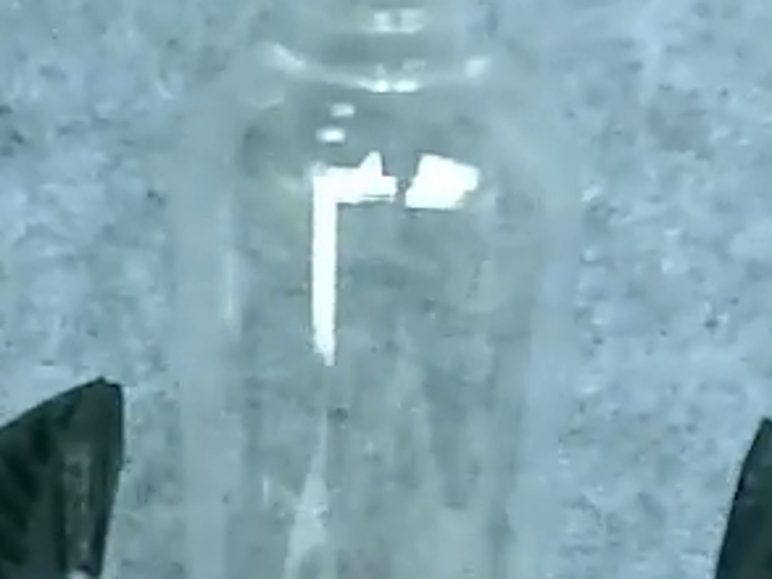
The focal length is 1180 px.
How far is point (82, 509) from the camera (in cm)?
11.2
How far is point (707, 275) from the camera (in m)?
0.147
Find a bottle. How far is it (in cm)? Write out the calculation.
Pixel: (372, 198)
Endpoints: (177, 309), (562, 309)
Apparent size = 562 - 177 = 385 px
Real size ~ 4.8 cm
Depth = focal length * real size / apparent size = 1180 * 4.8 / 385 = 14.7 cm
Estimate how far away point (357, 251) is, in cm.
14.6
